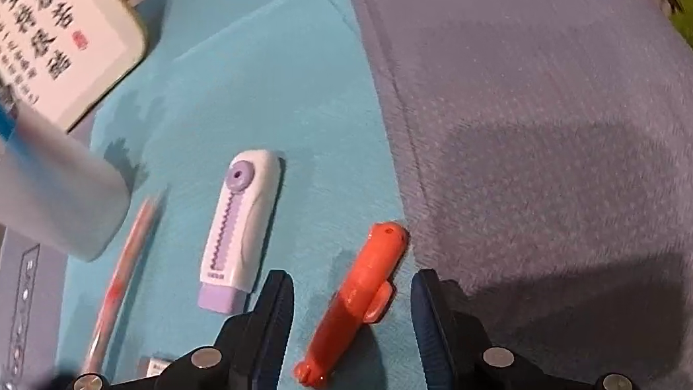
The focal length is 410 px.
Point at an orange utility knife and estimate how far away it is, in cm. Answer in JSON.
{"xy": [357, 299], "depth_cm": 13.8}
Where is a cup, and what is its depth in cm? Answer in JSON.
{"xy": [53, 193], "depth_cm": 18.9}
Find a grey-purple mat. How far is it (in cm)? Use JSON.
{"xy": [555, 119], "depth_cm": 14.8}
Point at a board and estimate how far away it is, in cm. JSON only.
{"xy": [40, 14], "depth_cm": 28.0}
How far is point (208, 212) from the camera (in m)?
0.20
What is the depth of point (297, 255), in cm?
16.8
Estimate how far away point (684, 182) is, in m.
0.11
